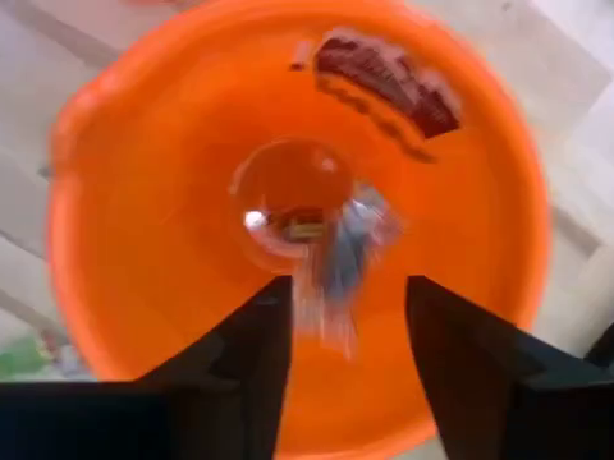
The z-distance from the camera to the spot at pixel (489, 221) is 163mm.
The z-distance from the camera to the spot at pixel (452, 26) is 253mm.
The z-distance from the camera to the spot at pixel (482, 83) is 134mm.
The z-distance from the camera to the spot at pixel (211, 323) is 206mm.
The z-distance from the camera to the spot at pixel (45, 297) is 276mm.
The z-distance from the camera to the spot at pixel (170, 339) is 173mm.
